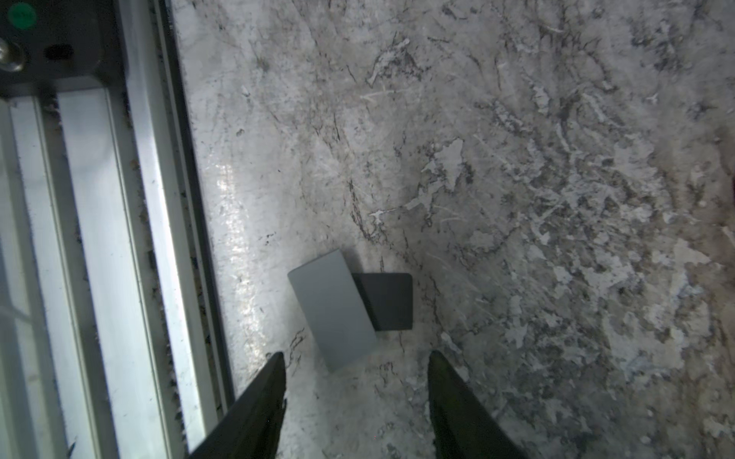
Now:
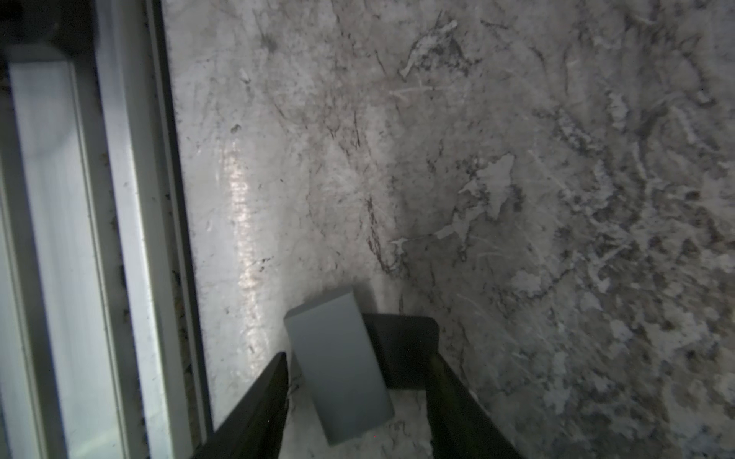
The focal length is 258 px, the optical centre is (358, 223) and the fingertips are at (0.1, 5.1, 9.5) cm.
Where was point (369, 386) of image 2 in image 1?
[358, 324]
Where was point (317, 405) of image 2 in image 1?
[318, 343]
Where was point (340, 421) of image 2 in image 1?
[337, 356]
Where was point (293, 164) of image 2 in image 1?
[288, 157]
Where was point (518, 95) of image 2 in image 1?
[461, 92]
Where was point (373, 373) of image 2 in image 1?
[363, 319]
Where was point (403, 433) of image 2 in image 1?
[391, 373]
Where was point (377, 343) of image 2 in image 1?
[365, 296]
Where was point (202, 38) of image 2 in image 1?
[210, 63]
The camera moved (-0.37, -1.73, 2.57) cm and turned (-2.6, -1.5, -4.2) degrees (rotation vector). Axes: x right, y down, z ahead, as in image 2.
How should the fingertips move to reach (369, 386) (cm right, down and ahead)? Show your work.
In image 1: (358, 324)
Lens distortion: small
Without the rotation = (358, 324) rotated by (2.6, 1.5, 4.2) degrees = (358, 311)
Parallax in y = 311 - 386 = -75 px
Pixels from centre = 311 - 223 = 88 px
Depth = (focal length * move down - pixels from centre * move ahead) / parallax = (258 * (-1.73) - 88 * 2.57) / (-75) = (-446.34 - 226.16) / (-75) = -672.5 / (-75) = 9.0 cm
Right of the camera ≈ 0.4 cm
Down from the camera ≈ 5.3 cm
Offset = (right, down, depth) - fingertips = (0.4, 5.3, 9.0) - (0.1, 5.1, 9.5) = (0.3, 0.2, -0.5) cm
Would the fingertips close on that exact spot? yes
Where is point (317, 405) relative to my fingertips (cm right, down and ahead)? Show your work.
In image 1: (318, 343)
Lens distortion: small
Without the rotation = (318, 343) rotated by (2.6, 1.5, 4.2) degrees = (318, 326)
Parallax in y = 326 - 405 = -79 px
Pixels from centre = 326 - 223 = 103 px
Depth = (focal length * move down - pixels from centre * move ahead) / parallax = (258 * (-1.73) - 103 * 2.57) / (-79) = (-446.34 - 264.71) / (-79) = -711.05 / (-79) = 9.0 cm
Right of the camera ≈ -1.5 cm
Down from the camera ≈ 5.9 cm
Offset = (right, down, depth) - fingertips = (-1.5, 5.9, 9.0) - (0.1, 5.1, 9.5) = (-1.6, 0.8, -0.5) cm
Would the fingertips close on that exact spot? yes
